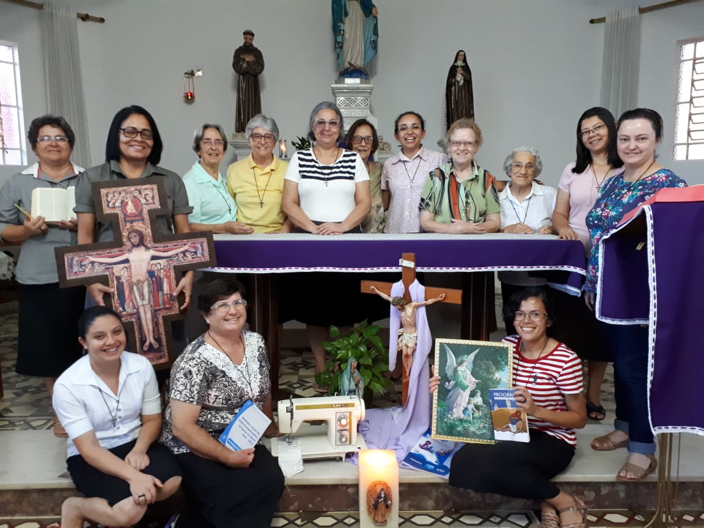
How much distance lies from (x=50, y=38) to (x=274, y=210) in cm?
634

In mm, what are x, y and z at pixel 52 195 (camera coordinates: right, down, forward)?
(-1428, -328, 2592)

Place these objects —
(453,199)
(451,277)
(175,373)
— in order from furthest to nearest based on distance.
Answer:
(451,277) → (453,199) → (175,373)

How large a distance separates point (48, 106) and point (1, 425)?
19.8 feet

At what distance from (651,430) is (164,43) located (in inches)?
319

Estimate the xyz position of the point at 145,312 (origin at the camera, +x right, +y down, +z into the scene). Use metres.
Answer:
(-0.92, 0.22, 2.40)

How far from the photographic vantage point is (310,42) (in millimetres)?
8234

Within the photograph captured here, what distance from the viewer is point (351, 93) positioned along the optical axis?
23.5ft

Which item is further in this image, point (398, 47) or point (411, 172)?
point (398, 47)

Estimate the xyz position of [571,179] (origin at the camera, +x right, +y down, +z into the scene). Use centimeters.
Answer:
(118, -46, 294)

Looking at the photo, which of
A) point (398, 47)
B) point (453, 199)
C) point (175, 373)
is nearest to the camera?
point (175, 373)

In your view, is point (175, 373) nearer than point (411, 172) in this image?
Yes

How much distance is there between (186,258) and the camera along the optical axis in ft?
8.05

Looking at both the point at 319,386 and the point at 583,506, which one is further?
the point at 319,386

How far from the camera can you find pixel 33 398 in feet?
11.6

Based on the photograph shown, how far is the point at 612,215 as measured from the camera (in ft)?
7.63

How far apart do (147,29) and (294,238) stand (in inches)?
267

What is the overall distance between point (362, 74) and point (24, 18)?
4.78 m

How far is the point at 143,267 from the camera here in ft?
7.89

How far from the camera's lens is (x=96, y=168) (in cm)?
248

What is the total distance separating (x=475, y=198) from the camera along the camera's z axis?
3.17m

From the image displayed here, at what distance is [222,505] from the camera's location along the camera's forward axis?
2092 millimetres

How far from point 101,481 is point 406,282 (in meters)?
1.49
